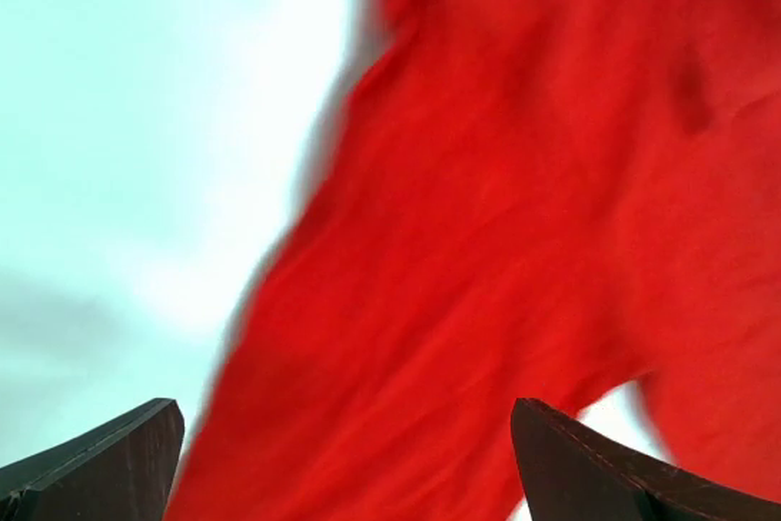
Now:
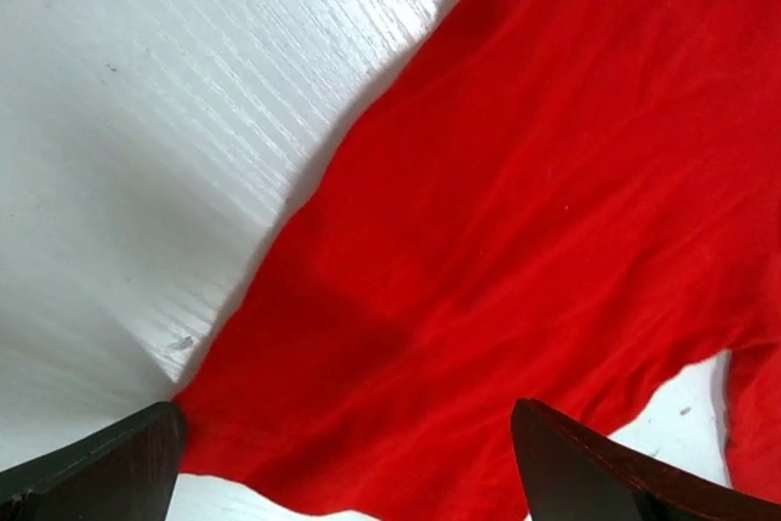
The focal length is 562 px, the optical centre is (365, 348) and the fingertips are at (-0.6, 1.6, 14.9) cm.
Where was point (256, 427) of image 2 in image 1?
[234, 515]
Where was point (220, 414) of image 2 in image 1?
[203, 509]
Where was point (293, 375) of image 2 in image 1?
[256, 469]
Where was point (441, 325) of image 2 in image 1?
[365, 411]
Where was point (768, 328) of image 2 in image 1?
[646, 360]
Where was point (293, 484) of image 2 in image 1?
out of view
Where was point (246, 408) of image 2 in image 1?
[225, 502]
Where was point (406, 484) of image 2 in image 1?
out of view
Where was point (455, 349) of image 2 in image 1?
[383, 429]
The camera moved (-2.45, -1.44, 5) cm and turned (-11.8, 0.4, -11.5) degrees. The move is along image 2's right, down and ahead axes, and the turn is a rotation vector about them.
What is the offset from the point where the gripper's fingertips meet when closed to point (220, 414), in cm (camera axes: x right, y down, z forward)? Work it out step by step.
Match in image 1: (203, 509)
Lens distortion: small
Corrected for the turn = (203, 509) rotated by (11.8, -0.4, 11.5) degrees = (187, 356)
Disparity in y = 356 − 414 = -58 px
Pixels from centre = 356 − 348 = 8 px
Depth = (focal length × move down − pixels from centre × move ahead) ÷ disparity = (562 × (-1.44) − 8 × 5) ÷ (-58) = (-809.28 − 40) ÷ (-58) = -849.28 ÷ (-58) = 14.6 cm
Right of the camera = (x − centre x) × depth ÷ focal length = (220 − 365) × 14.6 ÷ 562 = -3.8 cm
Down from the camera = (y − centre y) × depth ÷ focal length = (414 − 348) × 14.6 ÷ 562 = 1.7 cm
From the fingertips = (right, down, depth) − fingertips = (-3.8, 1.7, 14.6) − (-0.6, 1.6, 14.9) = (-3.2, 0.1, -0.3) cm
Would closing now pinch that exact spot? maybe
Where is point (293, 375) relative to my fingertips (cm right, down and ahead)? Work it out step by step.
Match in image 1: (256, 469)
Lens distortion: small
Corrected for the turn = (256, 469) rotated by (11.8, -0.4, 11.5) degrees = (244, 328)
Disparity in x = 244 − 293 = -49 px
Pixels from centre = 244 − 365 = -121 px
Depth = (focal length × move right − pixels from centre × move ahead) ÷ disparity = (562 × (-2.45) − (-121) × 5) ÷ (-49) = (-1376.9 − (-605)) ÷ (-49) = -771.9 ÷ (-49) = 15.8 cm
Right of the camera = (x − centre x) × depth ÷ focal length = (293 − 365) × 15.8 ÷ 562 = -2.0 cm
Down from the camera = (y − centre y) × depth ÷ focal length = (375 − 348) × 15.8 ÷ 562 = 0.8 cm
From the fingertips = (right, down, depth) − fingertips = (-2.0, 0.8, 15.8) − (-0.6, 1.6, 14.9) = (-1.4, -0.8, 0.9) cm
Would closing now pinch that exact spot? maybe
